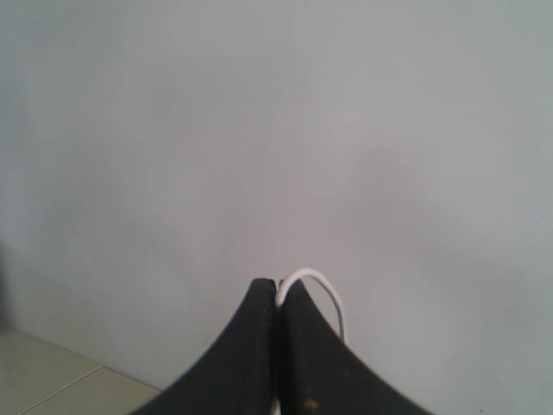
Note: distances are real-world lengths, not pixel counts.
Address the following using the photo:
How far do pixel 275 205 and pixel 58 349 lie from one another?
75.5 centimetres

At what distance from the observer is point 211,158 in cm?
65.0

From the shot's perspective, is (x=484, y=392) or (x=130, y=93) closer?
(x=484, y=392)

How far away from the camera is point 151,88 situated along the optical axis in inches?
26.73

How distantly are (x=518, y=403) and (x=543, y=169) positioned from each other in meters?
0.275

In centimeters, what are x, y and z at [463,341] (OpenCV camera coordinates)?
(22.5, 18.0, 51.4)

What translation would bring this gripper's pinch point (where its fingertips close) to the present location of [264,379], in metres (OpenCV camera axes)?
(-0.001, 0.000, -0.047)

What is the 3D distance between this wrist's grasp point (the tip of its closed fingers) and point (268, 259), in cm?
52.4

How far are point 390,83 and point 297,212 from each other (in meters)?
0.210

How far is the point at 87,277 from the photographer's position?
87.9cm

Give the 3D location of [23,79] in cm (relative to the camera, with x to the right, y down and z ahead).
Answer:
(-49.2, -21.7, 84.1)

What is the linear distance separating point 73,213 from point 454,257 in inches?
27.90

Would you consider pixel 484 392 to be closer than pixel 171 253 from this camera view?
Yes

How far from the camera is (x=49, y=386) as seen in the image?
2.939 ft

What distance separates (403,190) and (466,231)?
0.269ft

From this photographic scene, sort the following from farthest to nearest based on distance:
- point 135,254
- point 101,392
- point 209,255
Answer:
1. point 101,392
2. point 135,254
3. point 209,255

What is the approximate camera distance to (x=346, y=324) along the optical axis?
0.595 metres

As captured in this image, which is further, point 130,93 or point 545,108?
point 130,93

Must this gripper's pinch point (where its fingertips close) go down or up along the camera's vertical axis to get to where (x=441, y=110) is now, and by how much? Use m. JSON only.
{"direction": "up", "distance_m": 0.121}

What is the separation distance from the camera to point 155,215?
0.740 m

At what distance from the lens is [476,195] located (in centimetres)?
47.2

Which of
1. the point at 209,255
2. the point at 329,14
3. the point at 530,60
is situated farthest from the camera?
the point at 209,255

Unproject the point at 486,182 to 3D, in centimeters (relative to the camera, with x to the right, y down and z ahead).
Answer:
(22.8, -0.9, 46.5)

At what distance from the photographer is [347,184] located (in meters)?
0.546

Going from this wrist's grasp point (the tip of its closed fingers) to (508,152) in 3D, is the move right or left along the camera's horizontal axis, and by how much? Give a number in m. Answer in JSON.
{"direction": "right", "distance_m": 0.244}

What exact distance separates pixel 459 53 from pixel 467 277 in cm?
25.0

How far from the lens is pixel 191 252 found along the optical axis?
0.717 metres
